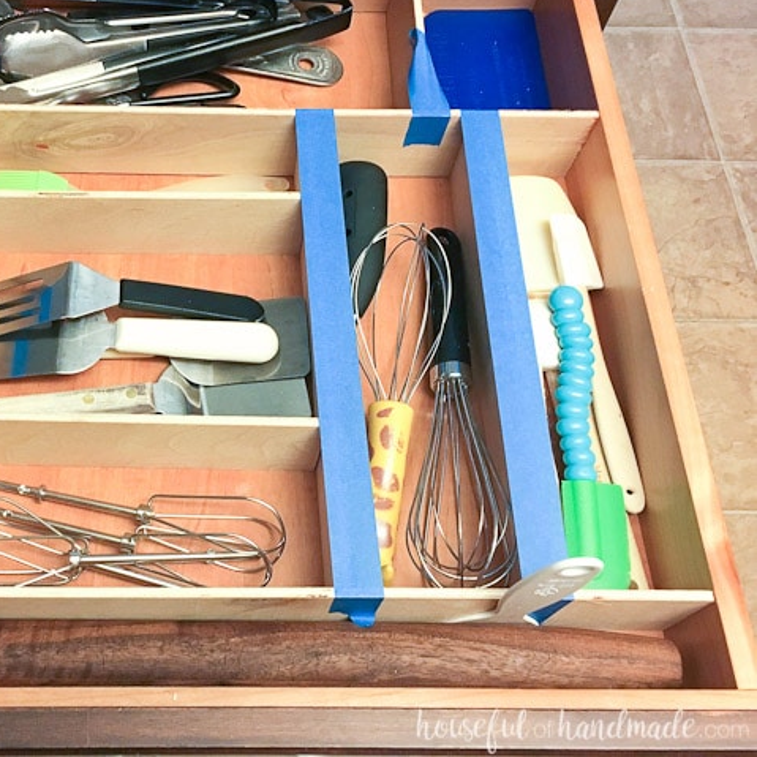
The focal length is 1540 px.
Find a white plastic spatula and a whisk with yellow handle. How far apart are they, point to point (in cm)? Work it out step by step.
White plastic spatula: pixel (574, 267), depth ≈ 91.5 cm
Whisk with yellow handle: pixel (397, 362), depth ≈ 90.9 cm
Offset across the image ≈ 12.0 cm
Depth offset = 91.5 - 90.9 = 0.6 cm
Distance = sqrt(offset across the image^2 + depth offset^2) = sqrt(12.0^2 + 0.6^2) = 12.0 cm
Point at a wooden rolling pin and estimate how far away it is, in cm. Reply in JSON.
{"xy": [188, 659], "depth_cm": 79.3}
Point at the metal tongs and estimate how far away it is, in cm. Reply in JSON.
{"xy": [130, 68], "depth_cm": 96.3}
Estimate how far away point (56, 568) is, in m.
0.849
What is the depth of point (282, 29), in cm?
97.3
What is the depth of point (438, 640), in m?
0.798
